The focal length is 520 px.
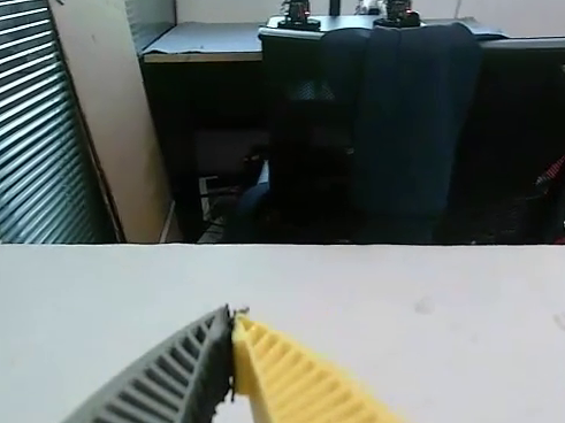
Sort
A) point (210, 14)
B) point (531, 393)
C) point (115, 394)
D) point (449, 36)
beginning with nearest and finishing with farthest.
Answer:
1. point (115, 394)
2. point (531, 393)
3. point (449, 36)
4. point (210, 14)

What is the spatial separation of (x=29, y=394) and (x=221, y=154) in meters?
1.424

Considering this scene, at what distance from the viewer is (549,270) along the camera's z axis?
42.2cm

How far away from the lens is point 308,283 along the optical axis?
0.443 m

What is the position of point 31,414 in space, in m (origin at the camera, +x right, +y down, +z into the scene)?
(-0.170, 0.138, 0.349)

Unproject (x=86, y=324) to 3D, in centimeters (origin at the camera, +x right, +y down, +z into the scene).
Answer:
(-16.1, 9.3, 42.5)

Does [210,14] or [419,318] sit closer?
[419,318]

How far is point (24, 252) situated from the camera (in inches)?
20.93

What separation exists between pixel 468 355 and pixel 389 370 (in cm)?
5.5

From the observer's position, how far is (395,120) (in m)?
0.746

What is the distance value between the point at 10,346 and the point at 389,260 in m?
0.320

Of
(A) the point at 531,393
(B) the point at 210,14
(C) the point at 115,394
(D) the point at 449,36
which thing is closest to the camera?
(C) the point at 115,394

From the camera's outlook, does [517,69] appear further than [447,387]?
Yes

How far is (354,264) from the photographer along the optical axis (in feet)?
1.507

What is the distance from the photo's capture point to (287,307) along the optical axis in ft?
1.372

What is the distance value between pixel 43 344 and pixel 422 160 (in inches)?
21.90

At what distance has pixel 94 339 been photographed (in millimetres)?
407

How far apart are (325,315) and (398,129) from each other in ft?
1.377

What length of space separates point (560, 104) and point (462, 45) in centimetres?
20.0

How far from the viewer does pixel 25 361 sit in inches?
15.47

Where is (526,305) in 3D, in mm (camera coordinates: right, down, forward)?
(181, 70, 392)

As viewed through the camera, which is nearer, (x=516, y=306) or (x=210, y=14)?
(x=516, y=306)

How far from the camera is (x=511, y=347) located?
358mm
